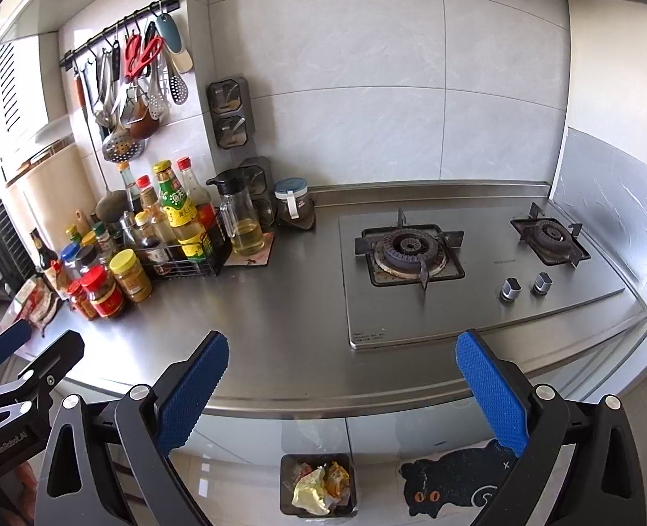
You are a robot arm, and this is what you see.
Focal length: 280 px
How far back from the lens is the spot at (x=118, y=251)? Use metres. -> Approximately 0.609m.
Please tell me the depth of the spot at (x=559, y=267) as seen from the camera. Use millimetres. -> I'd say 496mm.
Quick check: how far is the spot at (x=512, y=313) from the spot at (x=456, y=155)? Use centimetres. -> It's about 51.1cm.
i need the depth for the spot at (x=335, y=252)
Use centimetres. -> Estimated at 63.9cm.
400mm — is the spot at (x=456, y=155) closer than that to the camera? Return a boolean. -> False
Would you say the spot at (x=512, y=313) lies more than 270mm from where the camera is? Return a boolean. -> True
